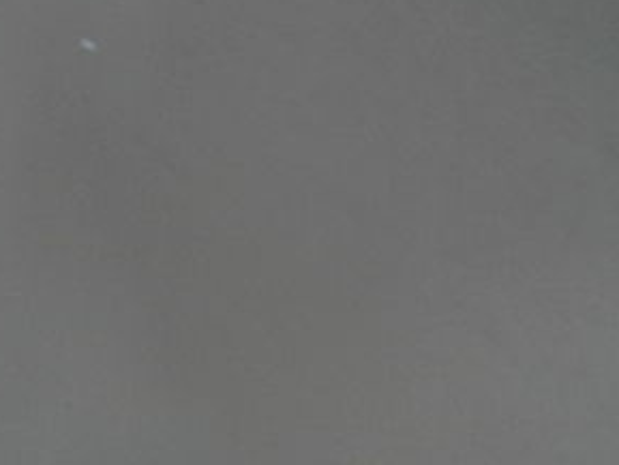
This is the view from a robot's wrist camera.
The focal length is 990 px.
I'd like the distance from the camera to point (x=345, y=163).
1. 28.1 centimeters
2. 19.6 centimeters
2
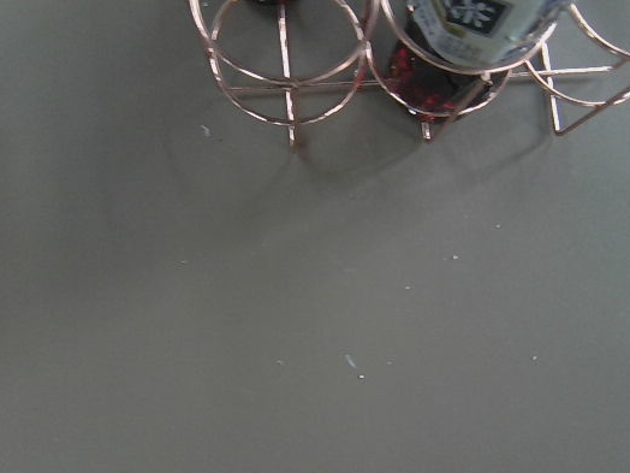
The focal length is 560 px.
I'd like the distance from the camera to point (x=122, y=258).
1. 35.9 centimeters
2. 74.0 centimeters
1
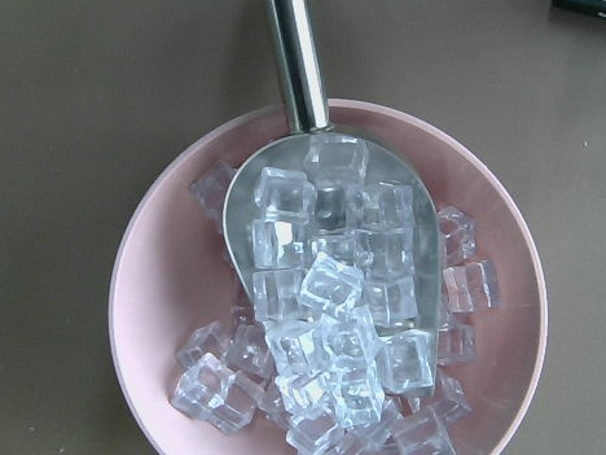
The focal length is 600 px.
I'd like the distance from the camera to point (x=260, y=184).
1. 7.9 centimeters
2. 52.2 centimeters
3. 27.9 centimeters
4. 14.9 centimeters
3
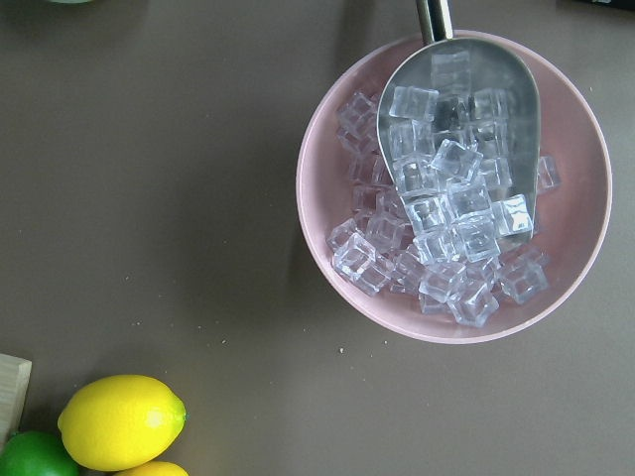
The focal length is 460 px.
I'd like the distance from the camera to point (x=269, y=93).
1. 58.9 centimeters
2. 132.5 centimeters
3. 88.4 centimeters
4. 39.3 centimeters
4
